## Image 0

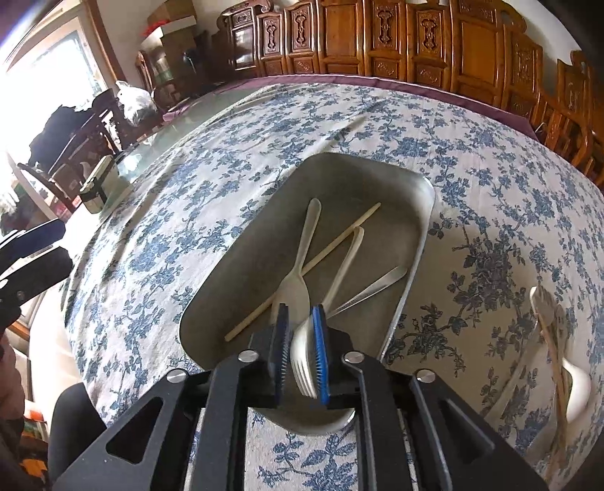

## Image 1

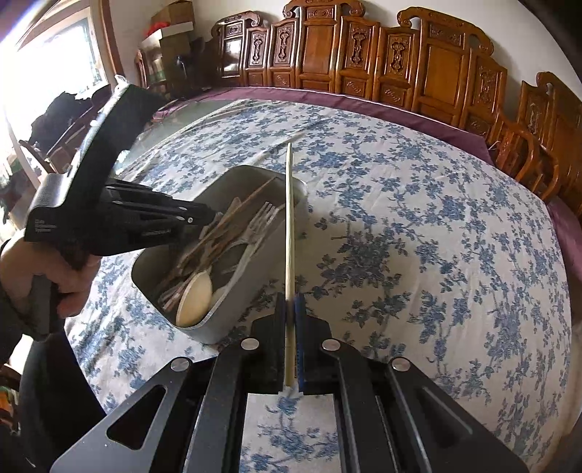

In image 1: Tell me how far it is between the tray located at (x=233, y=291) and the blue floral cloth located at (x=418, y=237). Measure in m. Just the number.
0.238
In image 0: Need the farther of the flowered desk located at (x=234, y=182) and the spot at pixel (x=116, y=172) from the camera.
spot at pixel (x=116, y=172)
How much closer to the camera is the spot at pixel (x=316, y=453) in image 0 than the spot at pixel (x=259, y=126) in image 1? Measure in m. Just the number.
0.380
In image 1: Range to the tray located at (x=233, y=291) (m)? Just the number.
0.182
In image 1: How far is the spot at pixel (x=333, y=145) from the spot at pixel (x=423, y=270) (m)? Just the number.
0.300
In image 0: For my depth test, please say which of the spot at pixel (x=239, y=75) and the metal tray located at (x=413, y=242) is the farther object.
spot at pixel (x=239, y=75)
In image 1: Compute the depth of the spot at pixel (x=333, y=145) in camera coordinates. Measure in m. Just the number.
0.411
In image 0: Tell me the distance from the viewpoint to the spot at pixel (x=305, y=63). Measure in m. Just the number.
0.997
